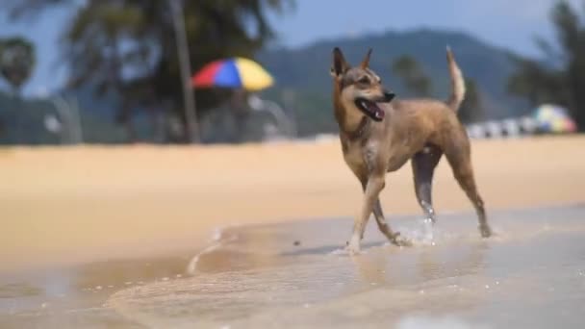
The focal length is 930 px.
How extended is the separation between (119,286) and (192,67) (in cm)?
3695

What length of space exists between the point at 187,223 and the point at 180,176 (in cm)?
802

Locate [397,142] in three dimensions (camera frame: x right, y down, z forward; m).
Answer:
(0.86, -0.18, 7.62)

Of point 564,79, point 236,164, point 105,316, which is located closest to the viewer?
point 105,316

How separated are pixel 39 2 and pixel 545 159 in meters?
27.9

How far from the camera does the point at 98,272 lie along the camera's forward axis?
6.50 meters

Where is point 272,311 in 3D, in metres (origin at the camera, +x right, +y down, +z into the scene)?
(-0.09, 0.64, 4.08)

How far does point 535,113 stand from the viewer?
211 ft

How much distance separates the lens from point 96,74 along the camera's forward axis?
42.4 metres

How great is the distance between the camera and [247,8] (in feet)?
140

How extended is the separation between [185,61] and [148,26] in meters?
3.67

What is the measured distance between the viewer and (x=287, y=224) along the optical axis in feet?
34.5

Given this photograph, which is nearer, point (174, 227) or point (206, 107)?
point (174, 227)

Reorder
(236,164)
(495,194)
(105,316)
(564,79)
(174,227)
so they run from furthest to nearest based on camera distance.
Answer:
(564,79)
(236,164)
(495,194)
(174,227)
(105,316)

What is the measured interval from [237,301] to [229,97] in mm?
39996

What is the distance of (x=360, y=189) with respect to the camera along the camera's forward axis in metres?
15.3

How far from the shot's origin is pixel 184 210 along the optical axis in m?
12.4

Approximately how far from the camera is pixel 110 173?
18266 mm

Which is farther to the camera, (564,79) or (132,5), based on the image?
(564,79)

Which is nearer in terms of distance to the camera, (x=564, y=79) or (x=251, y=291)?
(x=251, y=291)

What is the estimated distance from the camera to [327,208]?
40.6 ft

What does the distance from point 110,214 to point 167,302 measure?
24.6 ft

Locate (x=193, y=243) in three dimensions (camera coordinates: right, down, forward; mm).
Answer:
(-908, 731, 8578)
